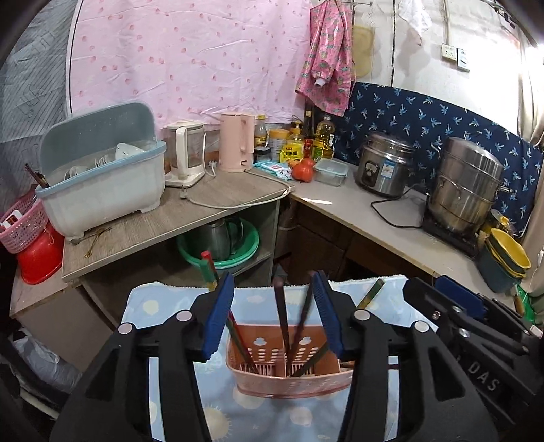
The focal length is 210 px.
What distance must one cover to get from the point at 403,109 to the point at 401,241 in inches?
28.80

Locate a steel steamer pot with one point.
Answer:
[466,183]

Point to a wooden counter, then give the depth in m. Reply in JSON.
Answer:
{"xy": [190, 217], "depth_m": 0.544}

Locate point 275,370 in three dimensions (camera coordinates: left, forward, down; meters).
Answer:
(-0.006, 0.285, 0.251)

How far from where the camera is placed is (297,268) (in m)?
1.11

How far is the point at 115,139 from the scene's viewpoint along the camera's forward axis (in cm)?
51.3

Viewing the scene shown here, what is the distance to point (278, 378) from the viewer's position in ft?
0.55

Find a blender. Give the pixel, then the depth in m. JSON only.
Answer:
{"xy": [185, 156], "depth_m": 0.646}

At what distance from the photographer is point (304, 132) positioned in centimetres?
106.9

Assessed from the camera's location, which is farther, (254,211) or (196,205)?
(254,211)

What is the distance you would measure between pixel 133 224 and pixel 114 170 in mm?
162

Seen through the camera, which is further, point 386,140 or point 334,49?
point 334,49

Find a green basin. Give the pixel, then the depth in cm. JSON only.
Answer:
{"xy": [248, 251], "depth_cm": 79.2}

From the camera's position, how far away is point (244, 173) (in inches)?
32.99

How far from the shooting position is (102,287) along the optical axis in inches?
20.38

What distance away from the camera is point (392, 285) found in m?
0.46

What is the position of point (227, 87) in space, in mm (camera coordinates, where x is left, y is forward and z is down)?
(199, 772, -584)

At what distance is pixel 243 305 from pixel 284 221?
63.8 cm

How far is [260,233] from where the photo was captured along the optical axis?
95.8 centimetres

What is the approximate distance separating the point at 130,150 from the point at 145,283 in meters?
0.53

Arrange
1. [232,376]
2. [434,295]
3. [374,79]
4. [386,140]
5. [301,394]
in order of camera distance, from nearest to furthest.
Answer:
[434,295] → [301,394] → [232,376] → [386,140] → [374,79]

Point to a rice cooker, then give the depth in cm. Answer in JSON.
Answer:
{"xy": [386, 167], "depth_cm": 76.2}

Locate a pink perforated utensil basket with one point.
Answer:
(289, 368)
